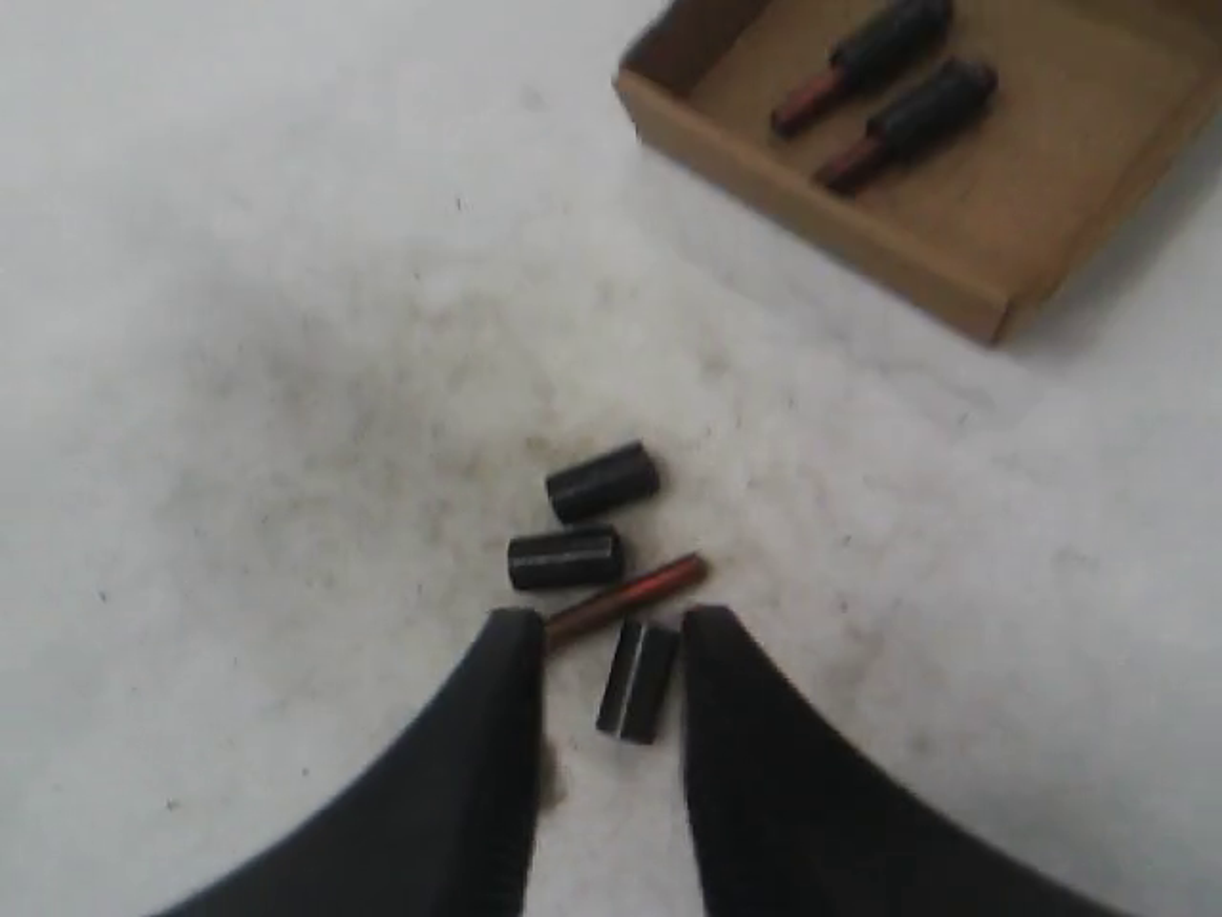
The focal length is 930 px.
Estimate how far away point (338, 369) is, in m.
0.344
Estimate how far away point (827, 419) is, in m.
0.301
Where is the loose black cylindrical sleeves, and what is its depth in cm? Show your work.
Position in the image: (566, 558)
Edges: (508, 563), (626, 555)
Apparent size = √((626 - 508)² + (563 - 555)²) = 118 px
True size ≈ 3.7 cm
Distance = focal length × true size / apparent size = 930 × 3.7 / 118 = 29.2 cm
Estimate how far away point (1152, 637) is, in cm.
26.1
